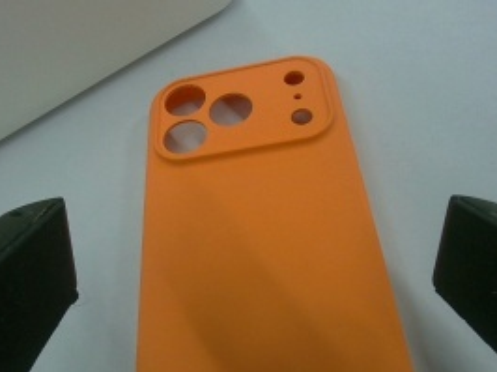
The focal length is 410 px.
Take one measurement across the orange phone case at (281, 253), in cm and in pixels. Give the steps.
True span: about 7.4 cm
Endpoints: (144, 253), (380, 253)
Apparent span = 380 - 144 = 236 px
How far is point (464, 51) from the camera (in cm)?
16.6
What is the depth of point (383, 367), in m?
0.106
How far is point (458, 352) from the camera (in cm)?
11.3
